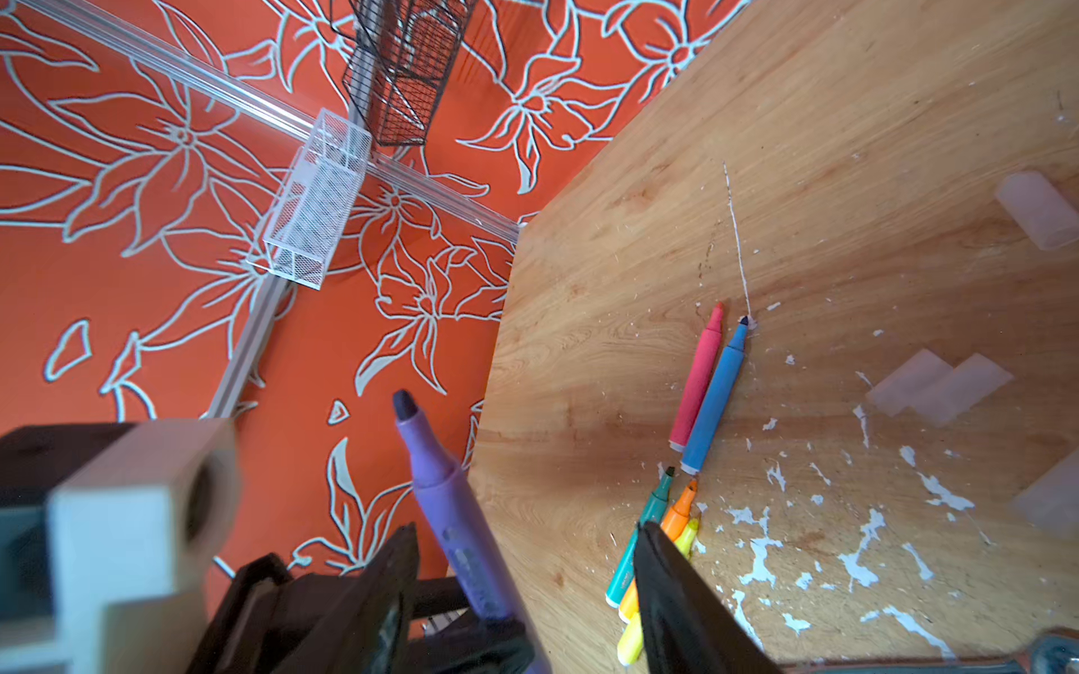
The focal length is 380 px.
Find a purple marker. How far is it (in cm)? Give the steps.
Location: (440, 487)
Endpoints: (441, 546), (488, 525)
Apparent span = √((488 - 441)² + (546 - 525)²) = 51 px
Physical span ≈ 1.5 cm
Distance from the camera = focal length · physical span / apparent span = 380 · 1.5 / 51 = 11.2 cm
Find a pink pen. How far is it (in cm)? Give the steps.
Location: (713, 331)
Endpoints: (676, 450), (721, 304)
Apparent span = √((721 - 676)² + (450 - 304)²) = 153 px
Physical span ≈ 12.2 cm
Distance from the camera = focal length · physical span / apparent span = 380 · 12.2 / 153 = 30.3 cm
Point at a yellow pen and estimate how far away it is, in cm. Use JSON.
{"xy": [631, 644], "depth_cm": 29.4}
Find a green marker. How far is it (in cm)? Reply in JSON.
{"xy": [657, 499], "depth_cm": 31.3}
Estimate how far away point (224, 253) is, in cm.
66.3
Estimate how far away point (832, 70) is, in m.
0.305
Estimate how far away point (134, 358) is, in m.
0.578
